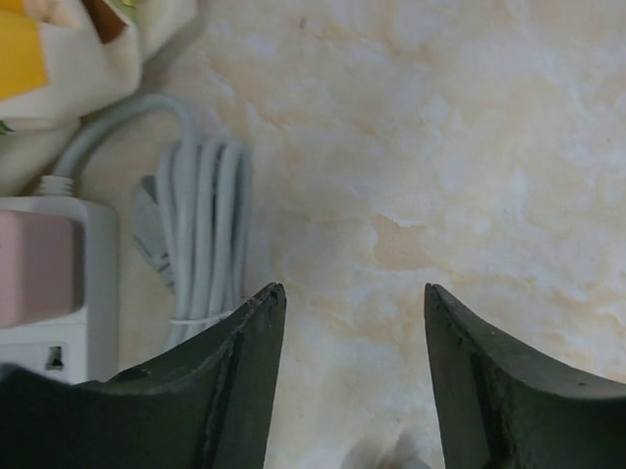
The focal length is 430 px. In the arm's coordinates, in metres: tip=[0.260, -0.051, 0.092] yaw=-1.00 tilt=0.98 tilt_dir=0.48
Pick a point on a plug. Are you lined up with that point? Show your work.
Plug: at (5, 249)
Spot straight below the gripper: (330, 283)
Gap right in the image ≈ -0.119 m
Gap up in the image ≈ 0.012 m
Image right, in the arm's axes = (cos(yaw), sin(yaw)) = (cos(-1.00), sin(-1.00)) = (0.540, -0.841)
Image up, in the arm's axes = (-sin(yaw), cos(yaw)) = (0.841, 0.540)
Move = gap right × image right + gap up × image up = -0.119 × (0.540, -0.841) + 0.012 × (0.841, 0.540) = (-0.054, 0.107) m
Target = tip + move = (0.260, -0.051) + (-0.054, 0.107) = (0.206, 0.056) m
Length of the move = √((-0.054)² + 0.107²) = 0.120 m
Lined up (within 0.02 m)? 0.120 ≥ 0.02, so no
